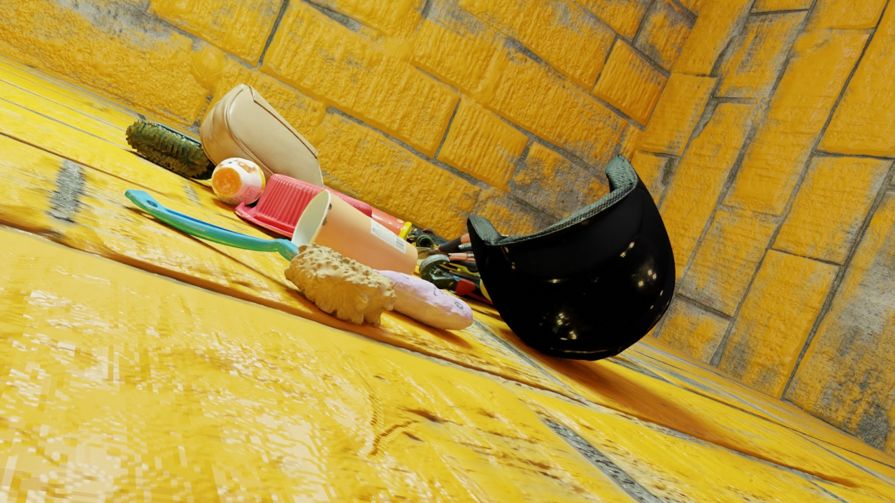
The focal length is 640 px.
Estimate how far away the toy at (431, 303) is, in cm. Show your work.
Edges: (378, 272), (473, 316)
Physical size across the view ≈ 10.2 cm
Apparent size = √((473 − 378)² + (316 − 272)²) = 105 px
Depth = focal length × physical size ÷ apparent size = 640 × 10.2 ÷ 105 = 62.2 cm
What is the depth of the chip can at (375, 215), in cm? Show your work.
Edges: (325, 185), (406, 236)
Physical size across the view ≈ 16.2 cm
Apparent size = √((406 − 325)² + (236 − 185)²) = 96 px
Depth = focal length × physical size ÷ apparent size = 640 × 16.2 ÷ 96 = 108.0 cm
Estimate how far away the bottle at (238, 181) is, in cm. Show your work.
Edges: (211, 181), (266, 181)
Physical size across the view ≈ 7.2 cm
Apparent size = 266 − 211 = 55 px
Depth = focal length × physical size ÷ apparent size = 640 × 7.2 ÷ 55 = 83.8 cm
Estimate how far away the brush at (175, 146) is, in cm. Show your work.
Edges: (126, 129), (213, 169)
Physical size across the view ≈ 14.3 cm
Apparent size = √((213 − 126)² + (169 − 129)²) = 96 px
Depth = focal length × physical size ÷ apparent size = 640 × 14.3 ÷ 96 = 95.3 cm
